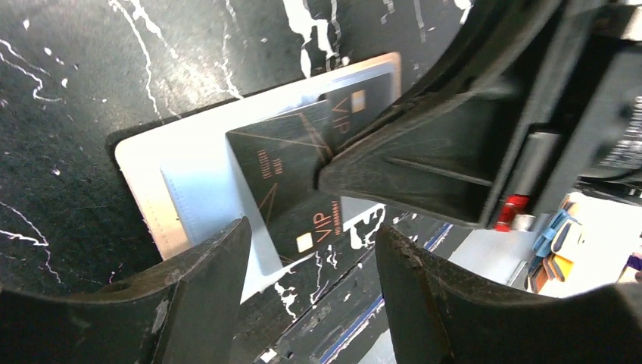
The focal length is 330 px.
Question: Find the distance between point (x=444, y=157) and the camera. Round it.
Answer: Its depth is about 6 inches.

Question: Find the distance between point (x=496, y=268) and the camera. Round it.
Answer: Its depth is about 22 inches.

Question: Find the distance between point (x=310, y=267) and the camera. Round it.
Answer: Its depth is about 8 inches.

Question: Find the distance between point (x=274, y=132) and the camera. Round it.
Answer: Its depth is about 6 inches.

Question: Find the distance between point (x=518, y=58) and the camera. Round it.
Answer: Its depth is about 5 inches.

